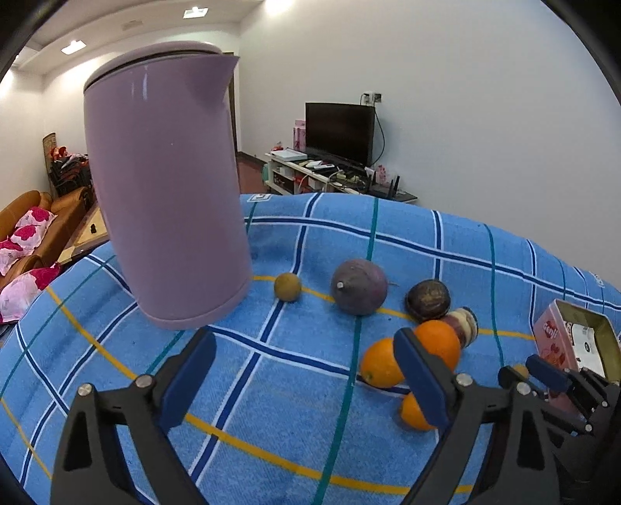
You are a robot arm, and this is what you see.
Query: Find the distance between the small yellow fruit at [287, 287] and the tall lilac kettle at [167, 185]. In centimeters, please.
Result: 13.6 centimeters.
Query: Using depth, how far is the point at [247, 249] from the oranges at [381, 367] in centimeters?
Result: 16.8 centimeters.
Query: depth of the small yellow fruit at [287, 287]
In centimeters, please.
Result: 22.0 centimeters.
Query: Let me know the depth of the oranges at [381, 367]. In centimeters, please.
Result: 14.5 centimeters.
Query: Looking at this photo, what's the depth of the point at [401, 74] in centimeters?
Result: 107.7 centimeters.
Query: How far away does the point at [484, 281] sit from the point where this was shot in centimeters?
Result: 21.5 centimeters.
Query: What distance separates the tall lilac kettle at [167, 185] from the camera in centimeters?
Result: 13.2 centimeters.
